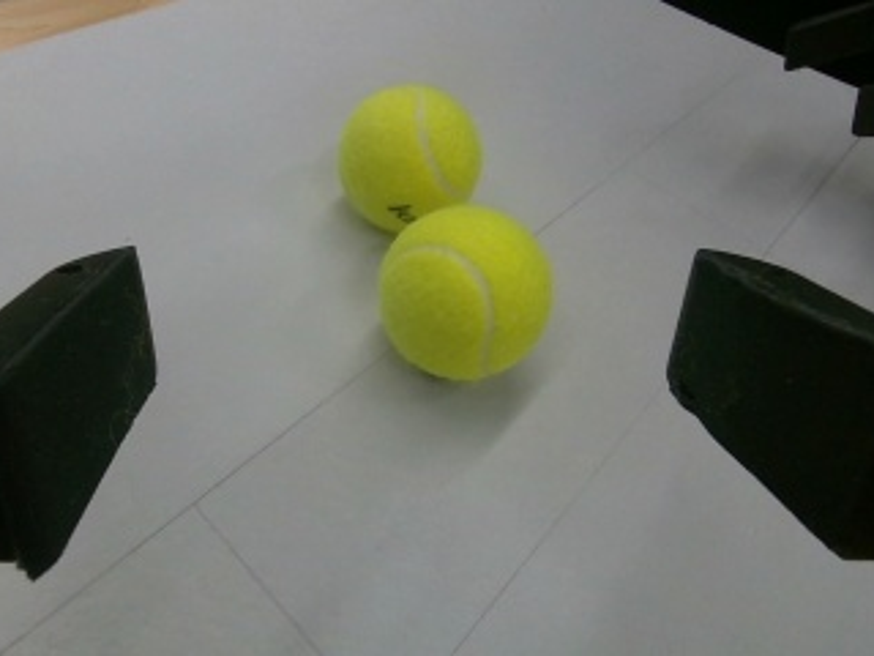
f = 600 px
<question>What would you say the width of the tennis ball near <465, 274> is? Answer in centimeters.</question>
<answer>about 6.1 cm</answer>
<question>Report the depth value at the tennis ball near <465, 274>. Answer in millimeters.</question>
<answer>about 200 mm</answer>
